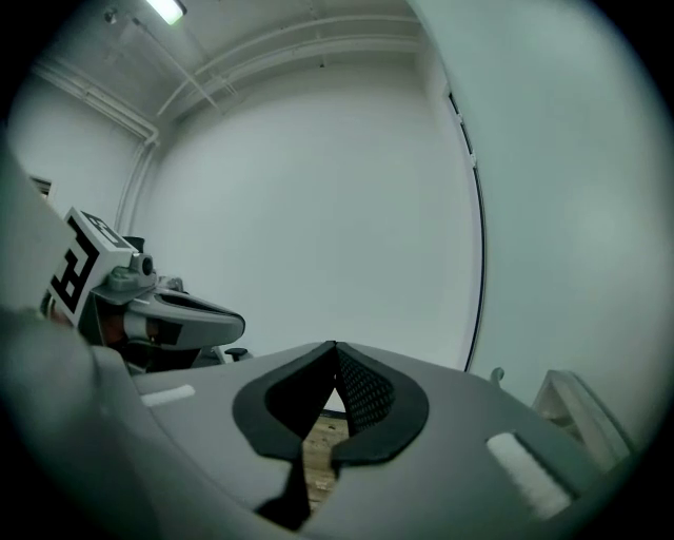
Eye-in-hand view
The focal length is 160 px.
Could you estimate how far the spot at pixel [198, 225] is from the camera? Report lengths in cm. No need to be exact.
Estimated at 99cm.

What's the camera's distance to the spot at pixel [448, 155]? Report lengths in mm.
Somewhere near 685mm.

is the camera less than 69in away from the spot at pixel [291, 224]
Yes

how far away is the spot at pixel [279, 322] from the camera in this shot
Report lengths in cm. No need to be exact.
I'd say 84cm.

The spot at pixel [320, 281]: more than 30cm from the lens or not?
Yes

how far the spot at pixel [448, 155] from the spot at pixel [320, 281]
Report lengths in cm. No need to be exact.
About 102cm.

